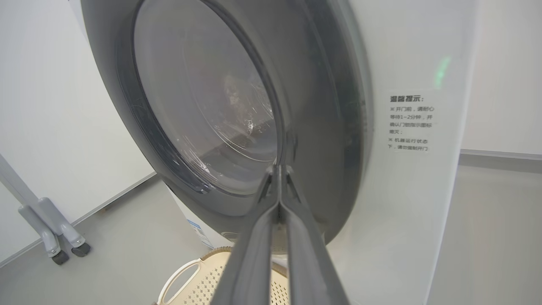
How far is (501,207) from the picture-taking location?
0.47m
